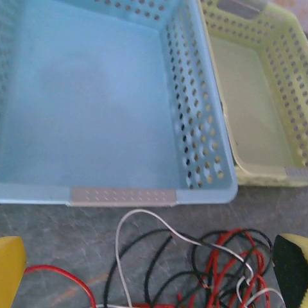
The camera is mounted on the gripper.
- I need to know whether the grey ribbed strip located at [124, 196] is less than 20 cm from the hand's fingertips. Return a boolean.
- True
